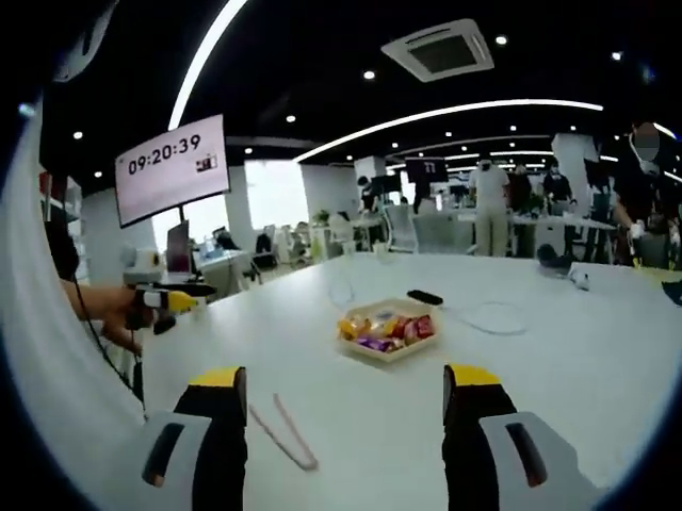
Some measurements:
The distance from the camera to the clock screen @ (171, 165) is 66.8 centimeters.
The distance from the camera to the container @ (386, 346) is 38.0 centimeters.
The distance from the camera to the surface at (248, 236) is 489.9 centimeters.
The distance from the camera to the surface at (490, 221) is 195.2 centimeters.
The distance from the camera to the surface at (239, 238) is 474.0 centimeters.
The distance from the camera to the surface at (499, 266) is 73.0 centimeters.
